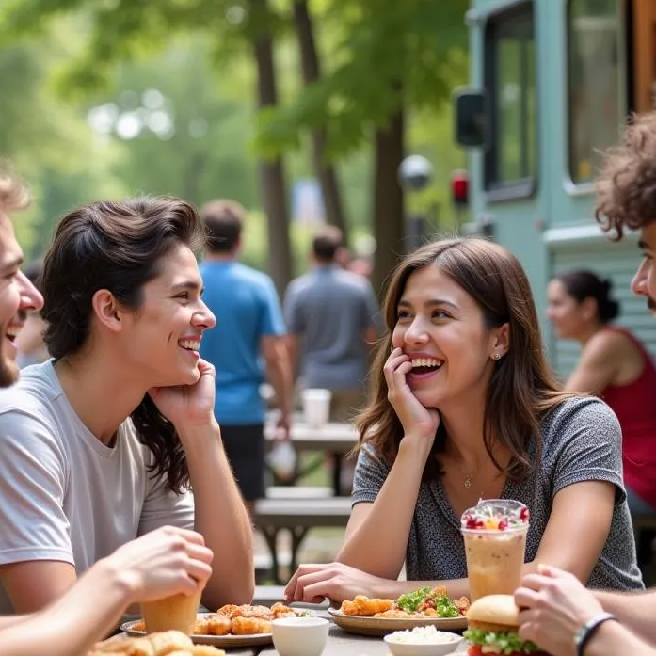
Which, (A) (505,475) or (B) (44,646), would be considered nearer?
(B) (44,646)

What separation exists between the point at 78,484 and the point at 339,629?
65cm

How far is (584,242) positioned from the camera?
857 centimetres

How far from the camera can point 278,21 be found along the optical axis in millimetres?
17860

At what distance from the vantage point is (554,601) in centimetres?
262

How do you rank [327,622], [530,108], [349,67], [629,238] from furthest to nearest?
[349,67], [530,108], [629,238], [327,622]

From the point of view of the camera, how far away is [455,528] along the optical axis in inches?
154

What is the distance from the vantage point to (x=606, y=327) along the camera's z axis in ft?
26.1

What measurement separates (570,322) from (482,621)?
5.21 m

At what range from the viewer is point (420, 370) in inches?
157

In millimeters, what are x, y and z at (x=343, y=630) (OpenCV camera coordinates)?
(30, 608, 3305)

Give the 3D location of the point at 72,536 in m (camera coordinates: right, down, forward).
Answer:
(-0.54, 0.44, 3.47)

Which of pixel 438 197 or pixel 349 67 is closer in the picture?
pixel 349 67

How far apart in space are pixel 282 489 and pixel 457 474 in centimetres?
563

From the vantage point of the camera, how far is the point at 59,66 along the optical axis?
832 inches

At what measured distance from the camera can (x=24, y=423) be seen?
3.22 metres

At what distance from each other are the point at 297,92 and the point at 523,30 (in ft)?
20.6

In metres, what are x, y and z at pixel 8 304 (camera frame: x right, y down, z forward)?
(-0.55, -0.04, 2.80)

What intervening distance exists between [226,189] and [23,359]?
139 ft

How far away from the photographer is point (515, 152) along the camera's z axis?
9963mm

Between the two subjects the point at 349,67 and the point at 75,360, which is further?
the point at 349,67

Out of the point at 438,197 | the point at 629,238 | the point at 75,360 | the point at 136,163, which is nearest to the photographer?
the point at 75,360

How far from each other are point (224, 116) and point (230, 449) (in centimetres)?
4602
